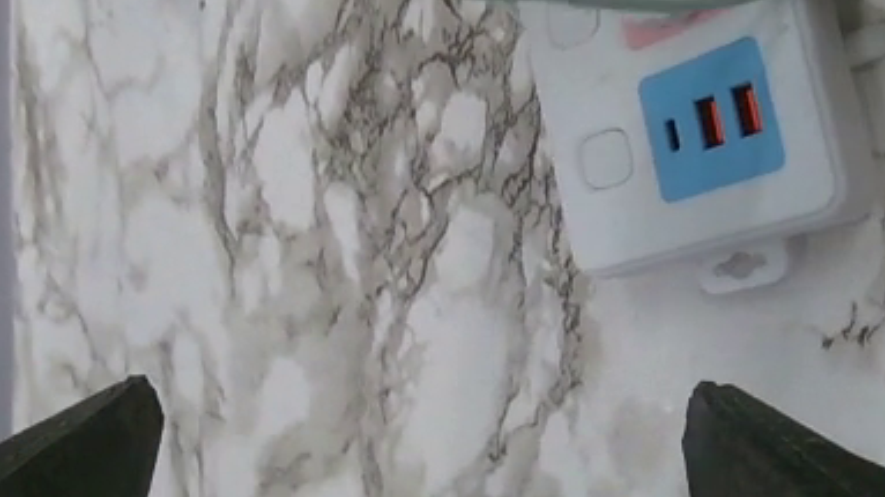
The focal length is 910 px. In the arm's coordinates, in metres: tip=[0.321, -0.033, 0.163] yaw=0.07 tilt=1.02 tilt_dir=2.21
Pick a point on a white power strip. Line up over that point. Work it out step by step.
White power strip: at (705, 135)
Spot straight below the gripper: (779, 334)
Gap right in the image: about -0.006 m
Gap up in the image: about 0.054 m
Image right, in the arm's axes = (cos(yaw), sin(yaw)) = (cos(0.07), sin(0.07)) = (0.998, 0.070)
Image up, in the arm's axes = (-sin(yaw), cos(yaw)) = (-0.070, 0.998)
Move = gap right * image right + gap up * image up = -0.006 * (0.998, 0.070) + 0.054 * (-0.070, 0.998) = (-0.010, 0.053) m
Goal = tip + move = (0.321, -0.033) + (-0.010, 0.053) = (0.311, 0.020) m
Length of the move = sqrt((-0.010)^2 + 0.053^2) = 0.054 m
Lined up before the move (within 0.02 m)? 0.054 >= 0.02, so no
